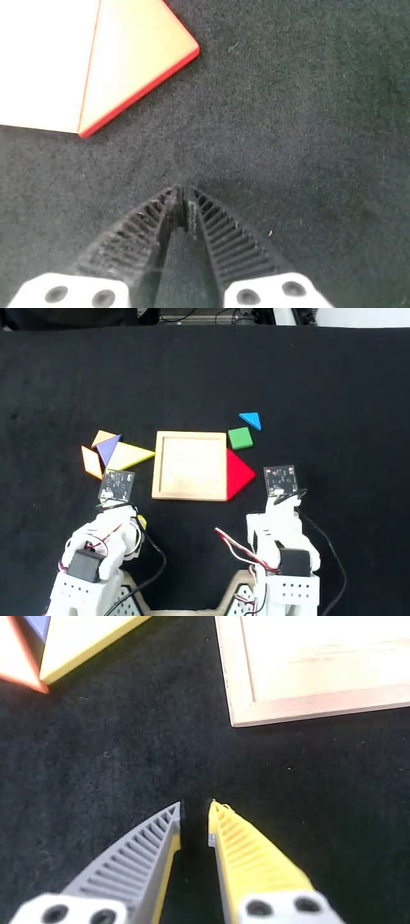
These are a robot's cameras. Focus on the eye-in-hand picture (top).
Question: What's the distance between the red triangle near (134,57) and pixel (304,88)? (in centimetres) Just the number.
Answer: 9.5

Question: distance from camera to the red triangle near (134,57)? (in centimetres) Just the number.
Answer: 15.8

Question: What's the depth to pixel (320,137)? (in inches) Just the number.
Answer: 6.2

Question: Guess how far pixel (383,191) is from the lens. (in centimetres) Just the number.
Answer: 15.6

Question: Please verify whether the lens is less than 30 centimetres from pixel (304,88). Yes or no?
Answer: yes

